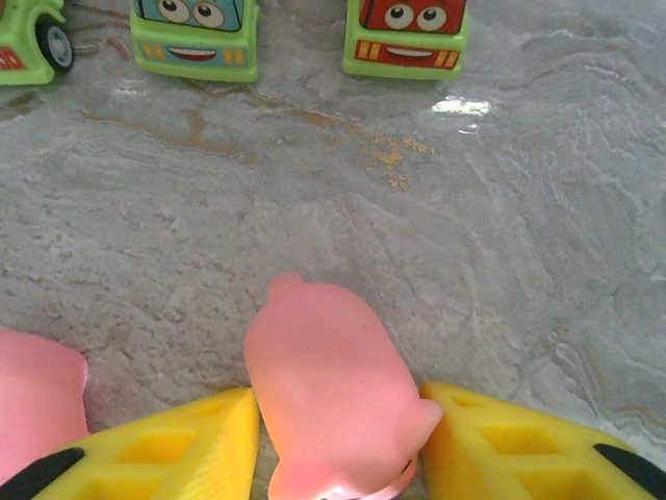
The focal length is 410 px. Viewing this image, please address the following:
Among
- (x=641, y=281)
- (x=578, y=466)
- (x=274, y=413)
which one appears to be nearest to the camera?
(x=578, y=466)

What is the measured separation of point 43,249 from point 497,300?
11.4cm

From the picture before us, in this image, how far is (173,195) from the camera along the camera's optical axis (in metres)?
0.103

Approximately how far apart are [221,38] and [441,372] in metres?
0.094

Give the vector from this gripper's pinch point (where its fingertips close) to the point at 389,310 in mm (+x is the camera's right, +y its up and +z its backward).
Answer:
(12, 21, -6)

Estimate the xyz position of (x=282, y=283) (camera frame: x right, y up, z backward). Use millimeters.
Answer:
(-12, -8, -94)

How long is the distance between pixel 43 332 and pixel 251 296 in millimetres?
51

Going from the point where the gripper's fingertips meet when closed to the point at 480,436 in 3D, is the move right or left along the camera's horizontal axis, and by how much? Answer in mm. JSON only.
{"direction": "right", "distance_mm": 23}

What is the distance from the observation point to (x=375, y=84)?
108mm

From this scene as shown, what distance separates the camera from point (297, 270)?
3.96 inches

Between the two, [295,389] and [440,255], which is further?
[440,255]

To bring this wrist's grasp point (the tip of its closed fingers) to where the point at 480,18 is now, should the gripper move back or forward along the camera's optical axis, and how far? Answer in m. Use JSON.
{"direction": "forward", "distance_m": 0.019}

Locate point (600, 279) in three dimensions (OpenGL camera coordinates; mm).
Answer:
(67, -7, -101)

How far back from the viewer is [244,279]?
0.328 ft

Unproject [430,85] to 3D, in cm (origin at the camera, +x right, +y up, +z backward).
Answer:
(2.6, 4.4, -10.8)

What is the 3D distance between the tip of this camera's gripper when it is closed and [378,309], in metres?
0.024

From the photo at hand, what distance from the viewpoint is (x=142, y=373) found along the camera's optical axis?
0.096 m

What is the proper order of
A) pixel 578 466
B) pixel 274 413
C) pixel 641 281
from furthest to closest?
pixel 641 281 → pixel 274 413 → pixel 578 466

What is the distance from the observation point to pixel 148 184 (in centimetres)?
10.3

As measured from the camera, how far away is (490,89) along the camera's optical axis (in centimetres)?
10.9

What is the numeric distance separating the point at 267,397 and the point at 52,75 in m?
0.094

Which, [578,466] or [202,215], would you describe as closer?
[578,466]

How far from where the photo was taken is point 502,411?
0.074m

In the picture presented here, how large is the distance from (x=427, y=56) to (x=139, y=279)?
0.088 metres

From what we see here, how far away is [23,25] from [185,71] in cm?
3.5

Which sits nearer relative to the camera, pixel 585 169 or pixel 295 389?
pixel 295 389

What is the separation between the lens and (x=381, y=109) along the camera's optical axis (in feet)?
0.352
